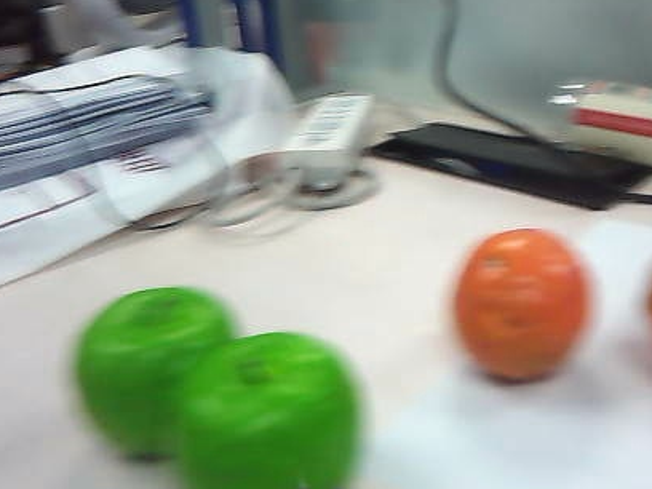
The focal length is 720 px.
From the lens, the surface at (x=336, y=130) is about 67cm away.
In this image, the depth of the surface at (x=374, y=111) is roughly 85cm.
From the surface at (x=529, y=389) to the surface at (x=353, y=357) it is 10cm.
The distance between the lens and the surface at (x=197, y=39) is 85cm.
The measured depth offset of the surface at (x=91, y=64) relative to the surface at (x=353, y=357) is 40cm.
